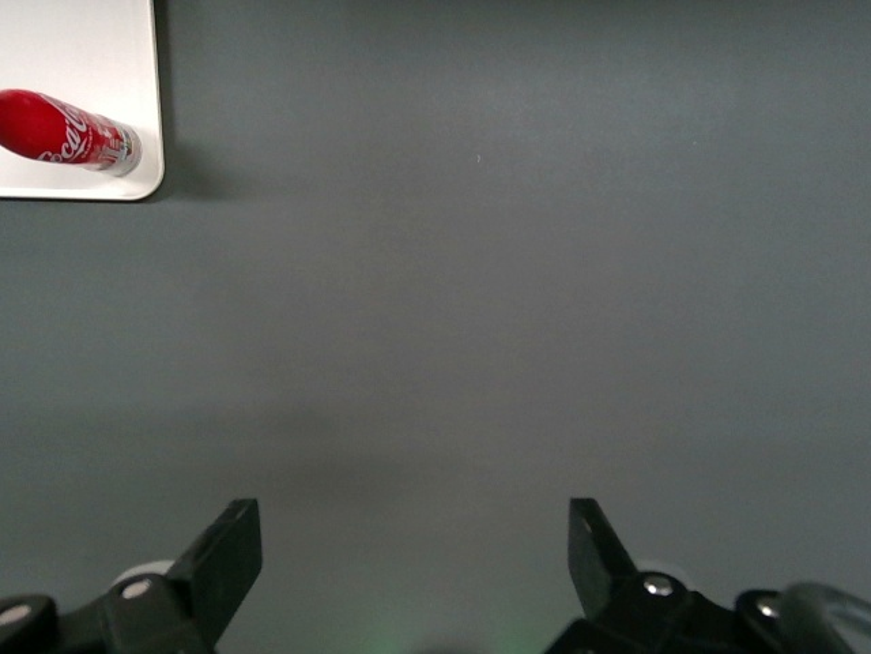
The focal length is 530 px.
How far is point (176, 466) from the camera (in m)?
0.565
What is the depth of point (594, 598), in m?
0.110
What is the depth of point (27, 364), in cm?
54.3
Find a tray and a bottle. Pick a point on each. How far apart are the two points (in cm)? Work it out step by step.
Tray: pixel (86, 53), depth ≈ 50.2 cm
Bottle: pixel (44, 128), depth ≈ 37.4 cm
Offset across the image ≈ 13.4 cm
Depth offset = 50.2 - 37.4 = 12.8 cm
Total distance = √(offset across the image² + depth offset²) = √(13.4² + 12.8²) = 18.5 cm
